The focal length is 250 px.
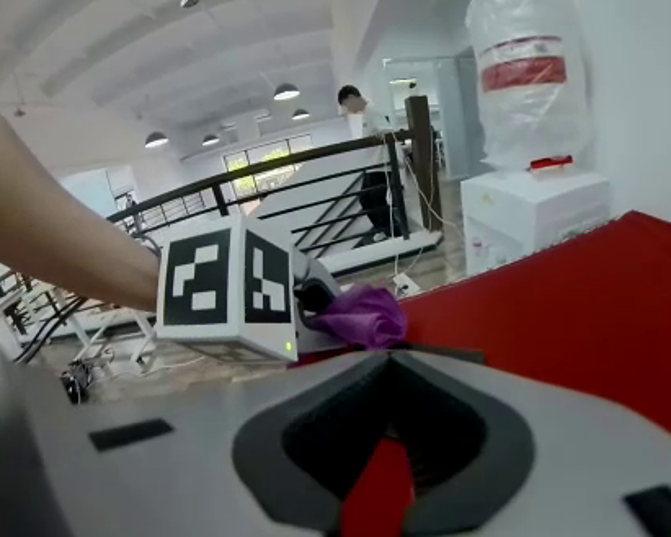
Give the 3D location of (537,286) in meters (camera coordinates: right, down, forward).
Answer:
(0.294, 0.037, 0.292)

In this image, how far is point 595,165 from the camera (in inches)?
15.08

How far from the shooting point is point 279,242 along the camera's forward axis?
173 mm

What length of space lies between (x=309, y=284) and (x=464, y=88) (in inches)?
187.43

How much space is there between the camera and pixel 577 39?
0.218 meters

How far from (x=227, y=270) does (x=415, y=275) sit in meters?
1.842

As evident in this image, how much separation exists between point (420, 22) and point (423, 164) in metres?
3.121

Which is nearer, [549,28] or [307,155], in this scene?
[549,28]

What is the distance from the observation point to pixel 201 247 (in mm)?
139

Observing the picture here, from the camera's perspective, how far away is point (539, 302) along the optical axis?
10.54 inches

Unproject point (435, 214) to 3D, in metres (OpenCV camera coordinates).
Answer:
(0.863, -0.462, 1.991)

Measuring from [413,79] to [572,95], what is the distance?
428.3 cm

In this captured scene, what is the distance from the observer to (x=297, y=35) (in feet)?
11.273

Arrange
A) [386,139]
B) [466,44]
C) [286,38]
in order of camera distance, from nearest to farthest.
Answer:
1. [386,139]
2. [466,44]
3. [286,38]

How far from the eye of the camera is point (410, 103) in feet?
5.196

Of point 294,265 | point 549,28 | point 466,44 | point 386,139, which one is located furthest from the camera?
point 466,44

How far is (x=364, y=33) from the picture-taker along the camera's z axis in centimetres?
184.6

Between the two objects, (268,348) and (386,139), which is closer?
(268,348)

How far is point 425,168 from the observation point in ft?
5.941

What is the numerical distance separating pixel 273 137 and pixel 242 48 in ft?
6.464

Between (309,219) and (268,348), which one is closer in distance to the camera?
(268,348)

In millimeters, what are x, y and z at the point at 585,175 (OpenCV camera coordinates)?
(586, -204, 373)

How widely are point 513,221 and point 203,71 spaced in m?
6.076
